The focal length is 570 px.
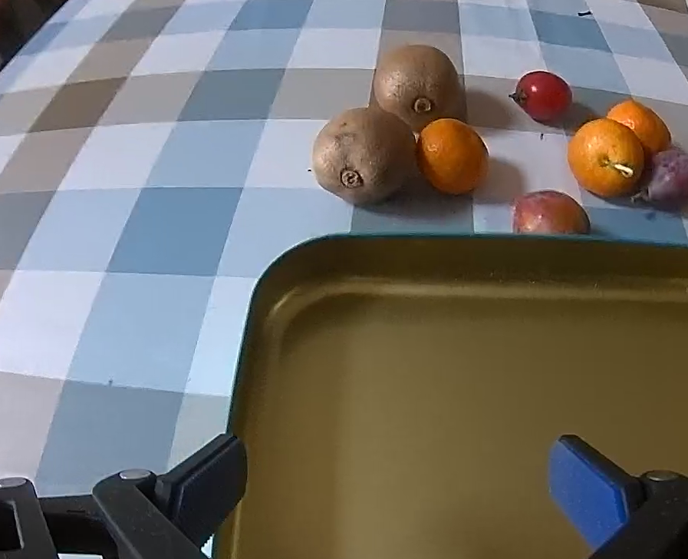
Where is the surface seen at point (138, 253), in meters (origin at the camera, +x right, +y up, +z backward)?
(-0.110, 0.014, -0.291)

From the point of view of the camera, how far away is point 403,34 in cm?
41.9

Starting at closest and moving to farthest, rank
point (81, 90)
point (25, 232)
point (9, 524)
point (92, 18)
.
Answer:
1. point (9, 524)
2. point (25, 232)
3. point (81, 90)
4. point (92, 18)

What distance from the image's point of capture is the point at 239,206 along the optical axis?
0.307 meters

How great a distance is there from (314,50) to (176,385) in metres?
0.278

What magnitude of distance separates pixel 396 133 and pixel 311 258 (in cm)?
8.0

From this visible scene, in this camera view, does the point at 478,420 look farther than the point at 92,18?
No

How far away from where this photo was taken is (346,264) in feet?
0.842

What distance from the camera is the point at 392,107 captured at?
1.056 ft

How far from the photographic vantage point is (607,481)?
0.099m

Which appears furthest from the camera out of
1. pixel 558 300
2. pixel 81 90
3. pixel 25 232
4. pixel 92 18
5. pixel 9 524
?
pixel 92 18

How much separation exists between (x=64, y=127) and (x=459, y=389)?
0.328 metres

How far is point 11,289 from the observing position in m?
0.282

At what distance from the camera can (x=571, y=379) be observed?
9.15 inches

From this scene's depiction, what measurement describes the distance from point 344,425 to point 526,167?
7.38 inches

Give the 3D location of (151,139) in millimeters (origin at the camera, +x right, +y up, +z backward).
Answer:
(-126, 91, -351)

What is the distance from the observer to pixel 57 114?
0.384 meters

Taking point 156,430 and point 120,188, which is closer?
point 156,430

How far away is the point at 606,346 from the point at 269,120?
24.1 cm

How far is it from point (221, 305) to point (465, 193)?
14.3 cm

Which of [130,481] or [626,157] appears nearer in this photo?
[130,481]

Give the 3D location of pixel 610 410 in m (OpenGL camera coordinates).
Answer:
(0.114, -0.056, -0.222)

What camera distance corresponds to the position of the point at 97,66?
1.383 feet
